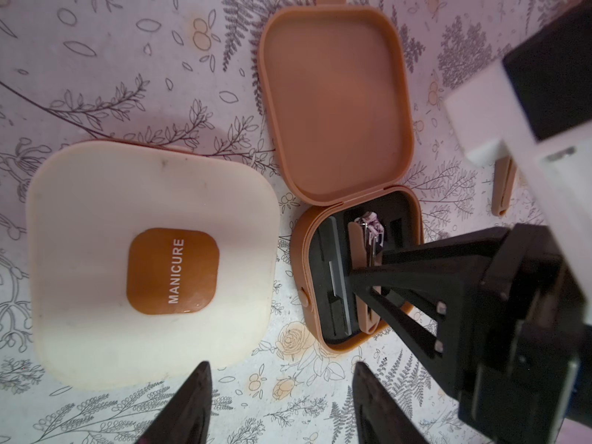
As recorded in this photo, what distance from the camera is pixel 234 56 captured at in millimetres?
135

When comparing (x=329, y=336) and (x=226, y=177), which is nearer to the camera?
(x=226, y=177)

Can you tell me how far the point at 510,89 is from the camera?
7.5cm

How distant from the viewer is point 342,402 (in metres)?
0.221

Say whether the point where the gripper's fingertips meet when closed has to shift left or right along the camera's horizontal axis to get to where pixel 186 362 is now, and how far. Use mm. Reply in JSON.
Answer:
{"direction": "left", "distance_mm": 52}

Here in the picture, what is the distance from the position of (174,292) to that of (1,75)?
0.108 m

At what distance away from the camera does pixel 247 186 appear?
0.122m

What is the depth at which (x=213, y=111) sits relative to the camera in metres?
0.135

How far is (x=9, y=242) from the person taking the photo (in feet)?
0.345

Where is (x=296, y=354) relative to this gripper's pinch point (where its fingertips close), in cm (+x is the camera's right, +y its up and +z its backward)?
(0.4, -4.3, -9.5)

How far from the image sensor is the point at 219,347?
130 millimetres

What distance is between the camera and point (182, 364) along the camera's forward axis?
12.2 centimetres

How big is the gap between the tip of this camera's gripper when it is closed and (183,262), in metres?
0.064

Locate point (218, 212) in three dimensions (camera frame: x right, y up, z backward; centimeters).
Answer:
(-3.8, 0.4, -11.9)

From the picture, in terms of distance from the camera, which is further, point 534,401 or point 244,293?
point 244,293

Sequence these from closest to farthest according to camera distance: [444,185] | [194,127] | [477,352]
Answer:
[477,352] < [194,127] < [444,185]

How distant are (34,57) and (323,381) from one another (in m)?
0.254

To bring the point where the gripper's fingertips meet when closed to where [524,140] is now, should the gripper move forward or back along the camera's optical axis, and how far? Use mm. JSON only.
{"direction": "back", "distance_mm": 18}

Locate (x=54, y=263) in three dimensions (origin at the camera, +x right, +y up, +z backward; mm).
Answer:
(-95, -15, -93)

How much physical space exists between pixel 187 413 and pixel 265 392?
136 mm

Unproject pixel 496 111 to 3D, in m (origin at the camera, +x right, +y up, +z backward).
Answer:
(0.060, 0.031, -0.078)

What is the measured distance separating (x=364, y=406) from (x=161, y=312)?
0.094m

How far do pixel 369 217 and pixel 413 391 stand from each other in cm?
21.5

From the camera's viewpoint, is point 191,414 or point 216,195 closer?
point 191,414

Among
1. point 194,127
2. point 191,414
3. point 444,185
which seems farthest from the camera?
point 444,185

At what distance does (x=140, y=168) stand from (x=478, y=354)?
15.5cm

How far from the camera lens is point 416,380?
0.266m
